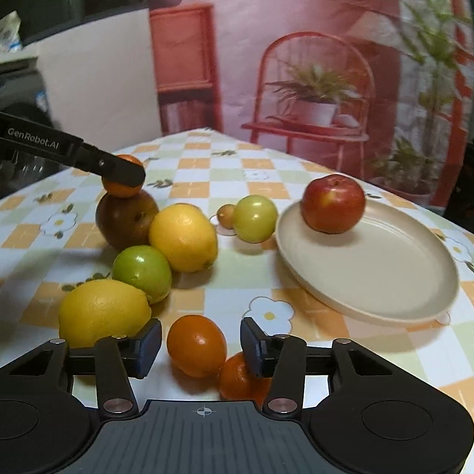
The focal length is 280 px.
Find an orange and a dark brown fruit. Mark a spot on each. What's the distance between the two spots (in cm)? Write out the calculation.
Orange: pixel (195, 343), depth ≈ 13.0 cm
Dark brown fruit: pixel (123, 221), depth ≈ 24.2 cm
Gap across the image ≈ 9.9 cm
Depth gap = 24.2 − 13.0 = 11.2 cm
Straight-line distance = √(gap across the image² + depth gap²) = √(9.9² + 11.2²) = 14.9 cm
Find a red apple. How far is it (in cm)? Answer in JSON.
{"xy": [333, 203], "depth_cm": 24.2}
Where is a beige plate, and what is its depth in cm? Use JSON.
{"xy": [385, 270], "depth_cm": 22.6}
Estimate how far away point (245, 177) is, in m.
0.411
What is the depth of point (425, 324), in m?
0.175
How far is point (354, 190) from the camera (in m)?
0.240
